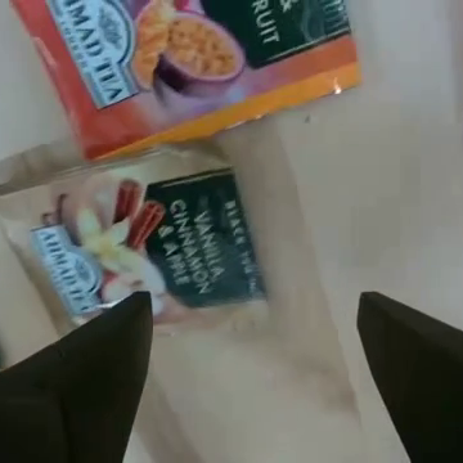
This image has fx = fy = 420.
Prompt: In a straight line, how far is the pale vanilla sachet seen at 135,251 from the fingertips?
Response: 4.7 centimeters

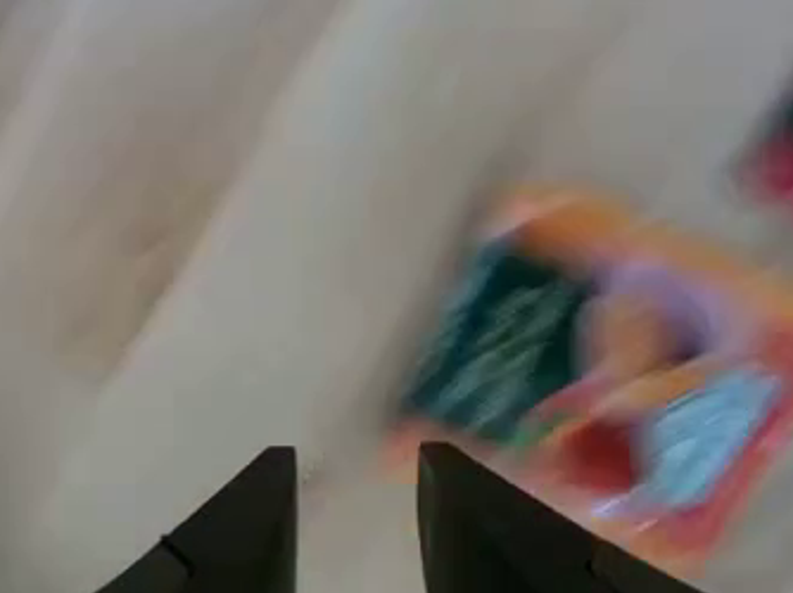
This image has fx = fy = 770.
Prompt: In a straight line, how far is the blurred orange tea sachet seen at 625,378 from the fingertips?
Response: 8.0 centimeters

